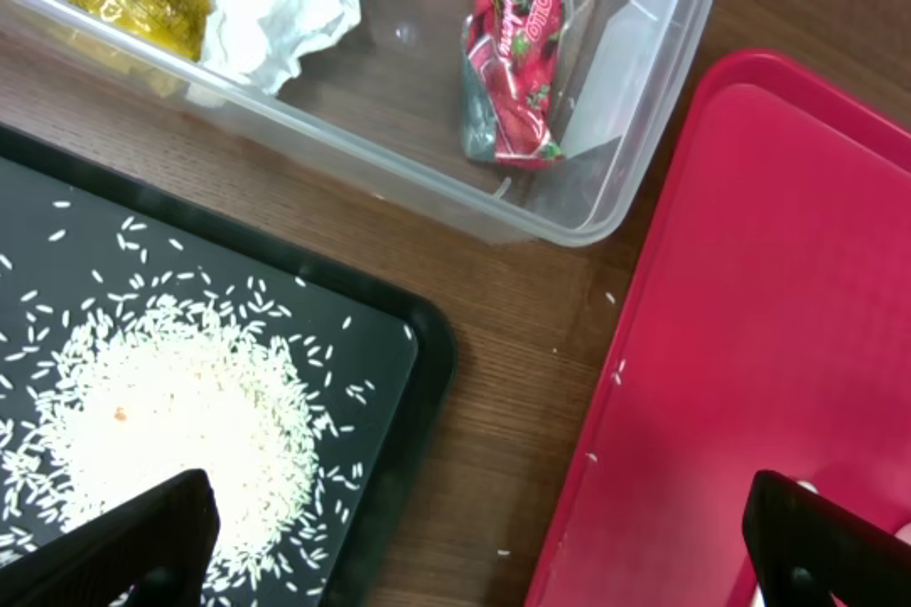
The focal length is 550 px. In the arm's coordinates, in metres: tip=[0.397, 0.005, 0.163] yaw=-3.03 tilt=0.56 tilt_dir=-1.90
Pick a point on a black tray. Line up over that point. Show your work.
Black tray: at (402, 361)
Spot straight below the gripper: (390, 390)
Error right in the picture ≈ 0.006 m
Error up in the picture ≈ 0.013 m
Picture right, in the arm's axes = (cos(yaw), sin(yaw)) = (cos(-3.03), sin(-3.03)) = (-0.994, -0.111)
Picture up, in the arm's axes = (-sin(yaw), cos(yaw)) = (0.111, -0.994)
Move = error right × picture right + error up × picture up = 0.006 × (-0.994, -0.111) + 0.013 × (0.111, -0.994) = (-0.005, -0.014) m
Goal = tip + move = (0.397, 0.005) + (-0.005, -0.014) = (0.392, -0.009) m
Distance to move = √((-0.005)² + (-0.014)²) = 0.015 m
Lined up before the move (within 0.02 m)? 0.015 < 0.02, so yes
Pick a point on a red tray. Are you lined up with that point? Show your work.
Red tray: at (822, 304)
Spot straight below the gripper: (390, 390)
Error right in the picture ≈ 0.258 m
Error up in the picture ≈ 0.048 m
Picture right, in the arm's axes = (cos(yaw), sin(yaw)) = (cos(-3.03), sin(-3.03)) = (-0.994, -0.111)
Picture up, in the arm's axes = (-sin(yaw), cos(yaw)) = (0.111, -0.994)
Move = error right × picture right + error up × picture up = 0.258 × (-0.994, -0.111) + 0.048 × (0.111, -0.994) = (-0.251, -0.076) m
Goal = tip + move = (0.397, 0.005) + (-0.251, -0.076) = (0.146, -0.071) m
Distance to move = √((-0.251)² + (-0.076)²) = 0.262 m
Lined up (within 0.02 m)? 0.262 ≥ 0.02, so no
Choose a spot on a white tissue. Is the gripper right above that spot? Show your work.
White tissue: at (284, 32)
Spot straight below the gripper: (390, 390)
Error right in the picture ≈ -0.049 m
Error up in the picture ≈ 0.149 m
Picture right, in the arm's axes = (cos(yaw), sin(yaw)) = (cos(-3.03), sin(-3.03)) = (-0.994, -0.111)
Picture up, in the arm's axes = (-sin(yaw), cos(yaw)) = (0.111, -0.994)
Move = error right × picture right + error up × picture up = -0.049 × (-0.994, -0.111) + 0.149 × (0.111, -0.994) = (0.065, -0.143) m
Goal = tip + move = (0.397, 0.005) + (0.065, -0.143) = (0.462, -0.138) m
Distance to move = √(0.065² + (-0.143)²) = 0.157 m
Lined up (within 0.02 m)? 0.157 ≥ 0.02, so no
